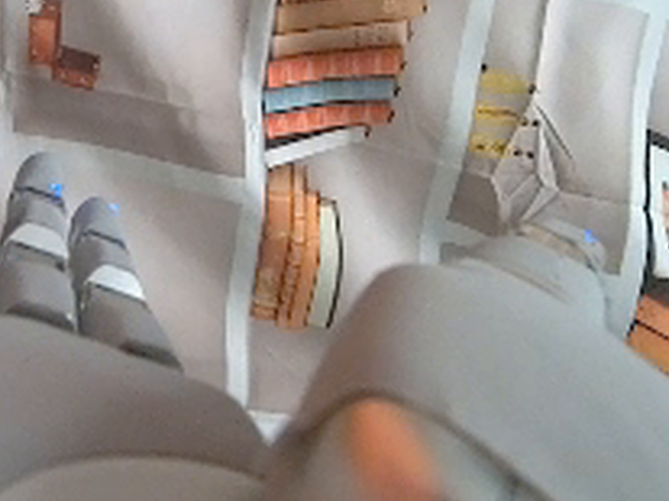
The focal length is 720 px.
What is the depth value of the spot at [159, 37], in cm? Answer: 51.2 centimeters.
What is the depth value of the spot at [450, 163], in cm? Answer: 59.6 centimeters.
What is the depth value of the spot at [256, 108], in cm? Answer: 55.8 centimeters.
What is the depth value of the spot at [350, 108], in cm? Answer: 58.1 centimeters.
